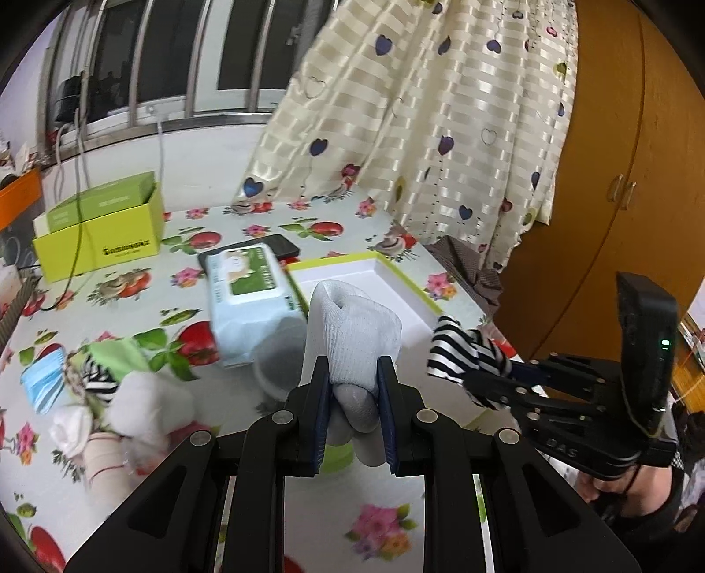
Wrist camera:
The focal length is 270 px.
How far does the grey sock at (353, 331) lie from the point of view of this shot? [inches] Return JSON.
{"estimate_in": 4.4}

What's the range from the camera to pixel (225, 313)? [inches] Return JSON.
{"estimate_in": 9.3}

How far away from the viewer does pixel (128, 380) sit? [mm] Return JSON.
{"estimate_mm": 160}

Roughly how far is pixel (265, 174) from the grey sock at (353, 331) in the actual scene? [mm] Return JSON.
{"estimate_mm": 536}

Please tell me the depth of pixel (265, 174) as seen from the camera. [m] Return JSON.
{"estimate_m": 0.529}

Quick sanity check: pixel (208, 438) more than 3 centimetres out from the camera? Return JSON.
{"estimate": true}

